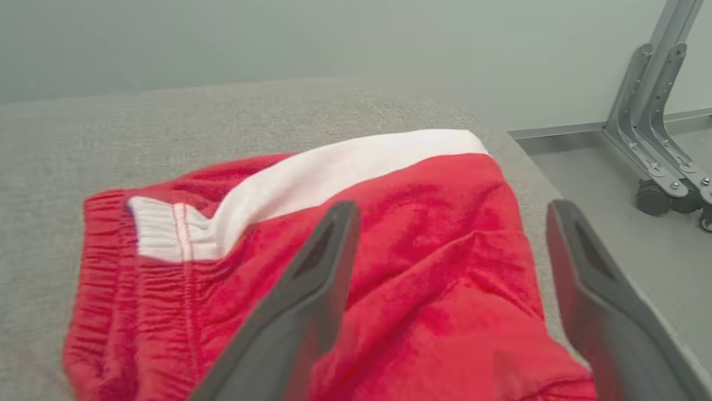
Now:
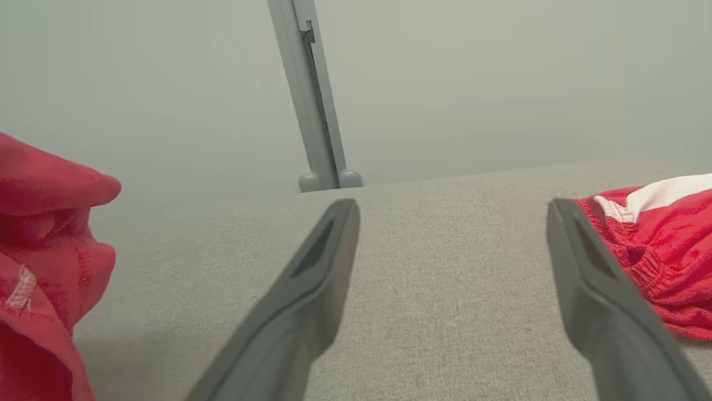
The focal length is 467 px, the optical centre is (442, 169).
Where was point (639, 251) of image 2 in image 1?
[146, 387]
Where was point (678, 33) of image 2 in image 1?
out of view
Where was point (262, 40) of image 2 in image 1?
out of view
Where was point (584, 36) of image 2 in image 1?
out of view
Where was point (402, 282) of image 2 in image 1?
out of view
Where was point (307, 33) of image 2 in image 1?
out of view
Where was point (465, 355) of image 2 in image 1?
out of view
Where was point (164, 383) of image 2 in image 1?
out of view
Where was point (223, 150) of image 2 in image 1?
out of view
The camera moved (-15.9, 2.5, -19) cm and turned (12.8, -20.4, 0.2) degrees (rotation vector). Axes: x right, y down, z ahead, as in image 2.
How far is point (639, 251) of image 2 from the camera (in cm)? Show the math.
Match in image 1: (146, 387)
Lens distortion: small
Without the rotation = (146, 387) rotated by (-12.8, 20.4, -0.2) degrees = (322, 486)
Disparity in x = 322 - 639 = -317 px
Pixels from centre = 322 - 442 = -120 px
Depth = (focal length × move right - pixels from centre × move ahead) / disparity = (467 × (-15.9) - (-120) × (-19)) / (-317) = (-7425.3 - 2280) / (-317) = -9705.3 / (-317) = 30.6 cm
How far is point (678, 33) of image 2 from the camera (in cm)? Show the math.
Match in image 1: out of view, so can't triangulate
Estimated depth ≈ 75.7 cm
